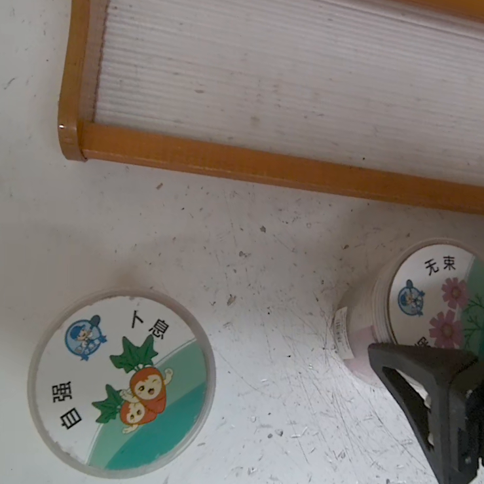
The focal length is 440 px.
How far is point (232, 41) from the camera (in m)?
0.342
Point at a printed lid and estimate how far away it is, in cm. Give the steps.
Location: (122, 376)
Opposite edges: (29, 384), (213, 384)
Apparent size = 213 - 29 = 184 px
Physical size: about 8.1 cm
Distance from the camera = focal length * physical size / apparent size = 440 * 8.1 / 184 = 19.4 cm
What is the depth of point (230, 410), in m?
0.297
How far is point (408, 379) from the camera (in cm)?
23.3
